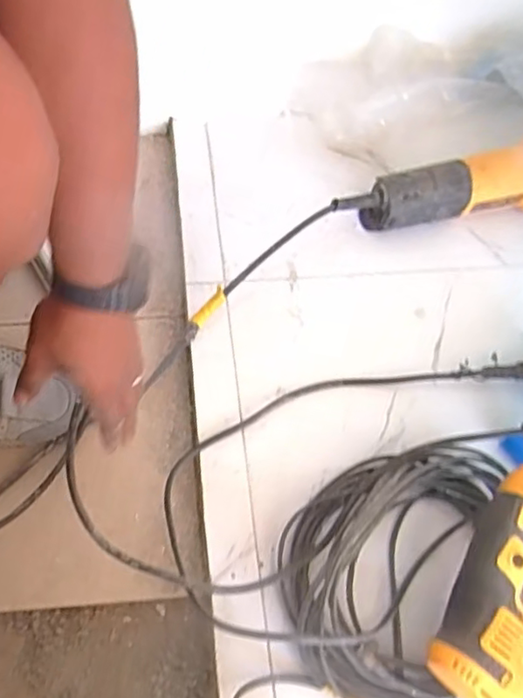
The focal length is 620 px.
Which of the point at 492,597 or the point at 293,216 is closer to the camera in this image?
the point at 492,597

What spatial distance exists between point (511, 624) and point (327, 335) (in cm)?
32.4

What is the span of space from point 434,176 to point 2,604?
618mm

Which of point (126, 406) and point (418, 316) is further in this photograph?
point (418, 316)

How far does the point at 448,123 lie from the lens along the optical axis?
80.0 cm

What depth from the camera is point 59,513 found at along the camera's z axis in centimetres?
56.9

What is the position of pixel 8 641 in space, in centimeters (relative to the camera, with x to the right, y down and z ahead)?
(-25.0, 29.0, 55.6)

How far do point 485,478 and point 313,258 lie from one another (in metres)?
0.29

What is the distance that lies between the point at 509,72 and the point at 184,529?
63.7 centimetres

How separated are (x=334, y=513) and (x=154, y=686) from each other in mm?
243

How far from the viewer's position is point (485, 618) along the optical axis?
1.611ft

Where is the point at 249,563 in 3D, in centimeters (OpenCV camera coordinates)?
(-1.2, 20.7, 57.4)

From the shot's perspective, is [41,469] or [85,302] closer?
[85,302]

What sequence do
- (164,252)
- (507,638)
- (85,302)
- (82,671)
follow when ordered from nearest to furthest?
(85,302) → (507,638) → (82,671) → (164,252)

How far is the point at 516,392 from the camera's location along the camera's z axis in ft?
2.25

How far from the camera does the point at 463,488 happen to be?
60.8cm

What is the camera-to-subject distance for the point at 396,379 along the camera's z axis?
26.35 inches

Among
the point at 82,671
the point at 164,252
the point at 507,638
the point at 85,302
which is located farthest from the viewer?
the point at 164,252

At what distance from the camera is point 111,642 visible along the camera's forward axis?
56.7 centimetres

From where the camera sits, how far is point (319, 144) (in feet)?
2.52

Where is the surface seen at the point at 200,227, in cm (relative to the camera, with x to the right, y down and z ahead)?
(-7.2, -13.2, 71.2)

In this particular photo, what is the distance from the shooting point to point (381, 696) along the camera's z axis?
0.52m

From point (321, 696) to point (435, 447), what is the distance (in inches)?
10.08
